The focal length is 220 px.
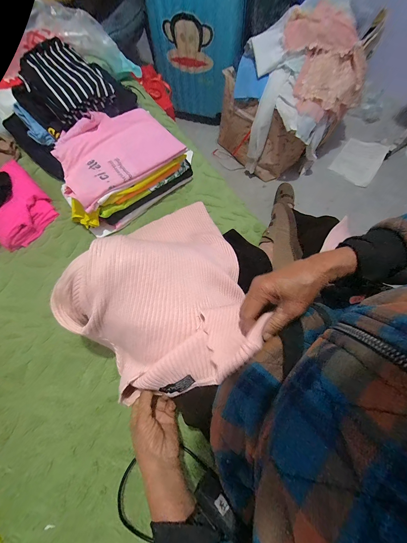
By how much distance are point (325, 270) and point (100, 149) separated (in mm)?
550

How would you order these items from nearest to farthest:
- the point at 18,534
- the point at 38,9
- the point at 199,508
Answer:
the point at 199,508 < the point at 18,534 < the point at 38,9

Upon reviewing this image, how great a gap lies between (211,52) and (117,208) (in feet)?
3.021

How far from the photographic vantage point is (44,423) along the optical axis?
0.427m

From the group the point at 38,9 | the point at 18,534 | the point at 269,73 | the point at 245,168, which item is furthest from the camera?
the point at 245,168

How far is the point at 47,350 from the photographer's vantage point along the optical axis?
47.5cm

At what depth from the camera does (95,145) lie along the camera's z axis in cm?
52.8

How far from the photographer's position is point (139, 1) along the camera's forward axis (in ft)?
3.099

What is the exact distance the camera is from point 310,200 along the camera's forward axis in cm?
120.3

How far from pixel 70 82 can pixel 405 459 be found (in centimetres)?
76.4

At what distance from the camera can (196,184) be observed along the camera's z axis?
2.015 feet

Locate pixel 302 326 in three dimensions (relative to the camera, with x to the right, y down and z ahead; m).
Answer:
(0.132, 0.073, 0.295)

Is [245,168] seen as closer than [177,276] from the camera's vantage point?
No

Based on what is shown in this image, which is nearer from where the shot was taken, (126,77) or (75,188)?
(75,188)

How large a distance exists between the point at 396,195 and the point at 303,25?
0.859m

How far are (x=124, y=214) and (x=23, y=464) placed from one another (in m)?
0.525

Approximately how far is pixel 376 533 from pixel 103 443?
0.461m

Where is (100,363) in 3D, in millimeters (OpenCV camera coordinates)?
(-215, 192, 464)

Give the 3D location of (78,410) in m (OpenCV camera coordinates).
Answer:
(-0.244, 0.271, 0.435)

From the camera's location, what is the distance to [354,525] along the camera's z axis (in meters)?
0.109

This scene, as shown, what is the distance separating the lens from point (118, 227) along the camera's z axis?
1.826 feet

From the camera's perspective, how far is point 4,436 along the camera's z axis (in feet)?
1.364
